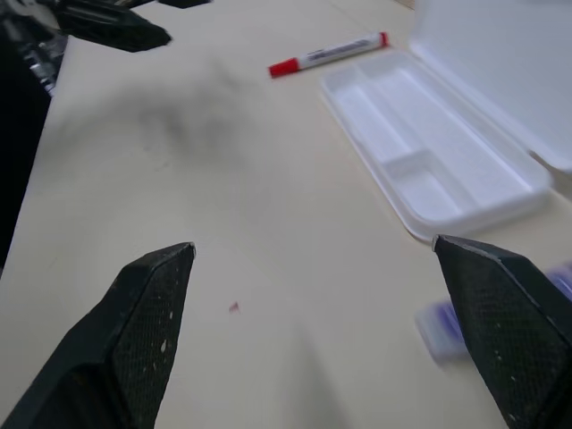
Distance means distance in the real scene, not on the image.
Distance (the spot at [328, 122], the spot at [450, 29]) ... 12.8 cm
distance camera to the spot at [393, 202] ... 23.5 cm
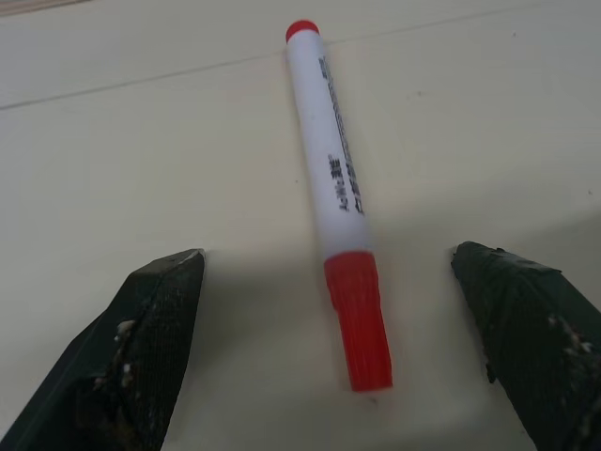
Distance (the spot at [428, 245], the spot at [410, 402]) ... 4.5 cm
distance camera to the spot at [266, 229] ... 11.8 cm
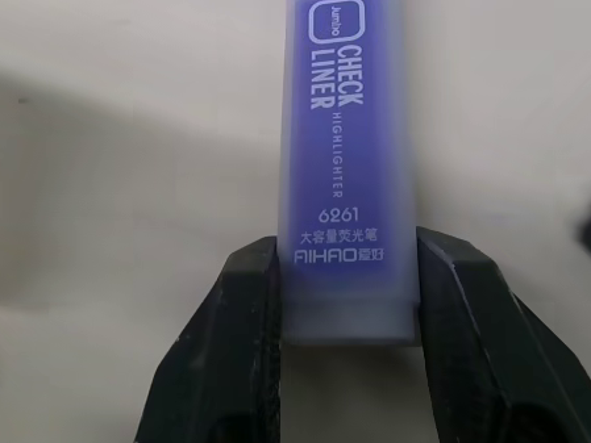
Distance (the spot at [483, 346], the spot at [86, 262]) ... 8.4 cm
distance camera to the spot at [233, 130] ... 12.4 cm
